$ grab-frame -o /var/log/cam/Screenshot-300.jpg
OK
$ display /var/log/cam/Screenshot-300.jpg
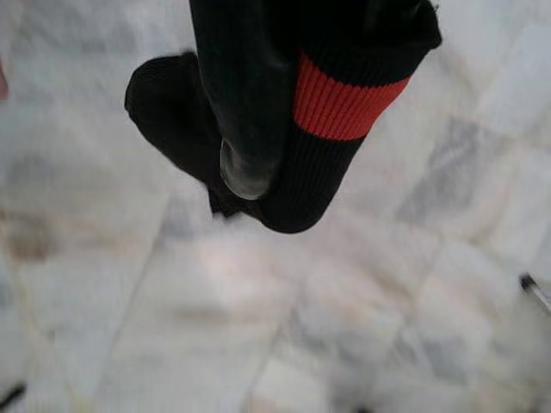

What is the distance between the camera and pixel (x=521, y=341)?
86.8 cm.
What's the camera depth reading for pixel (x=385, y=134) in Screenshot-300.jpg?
69.0 cm.
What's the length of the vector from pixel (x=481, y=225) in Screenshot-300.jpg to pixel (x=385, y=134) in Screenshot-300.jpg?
32.5 cm.
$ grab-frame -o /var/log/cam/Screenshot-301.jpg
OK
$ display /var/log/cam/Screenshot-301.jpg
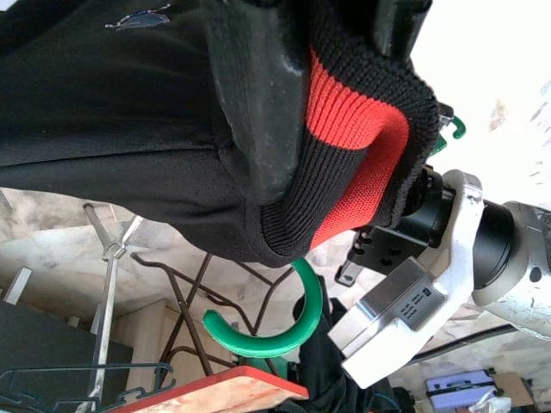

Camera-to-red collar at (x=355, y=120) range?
6.6 cm.
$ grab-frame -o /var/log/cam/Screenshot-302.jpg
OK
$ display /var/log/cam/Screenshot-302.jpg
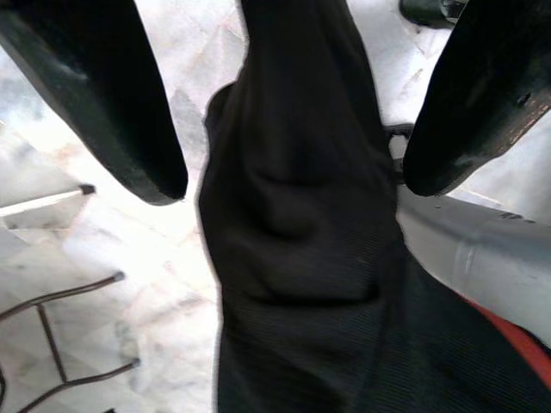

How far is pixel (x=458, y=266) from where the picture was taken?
29.3 cm.
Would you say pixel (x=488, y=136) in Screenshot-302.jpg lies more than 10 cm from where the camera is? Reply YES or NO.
NO.
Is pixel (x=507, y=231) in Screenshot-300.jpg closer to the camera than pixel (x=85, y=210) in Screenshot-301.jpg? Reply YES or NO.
YES.
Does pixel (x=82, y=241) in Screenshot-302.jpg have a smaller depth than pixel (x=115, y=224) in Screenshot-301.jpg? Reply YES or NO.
YES.
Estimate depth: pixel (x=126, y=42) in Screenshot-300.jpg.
58.0 cm.
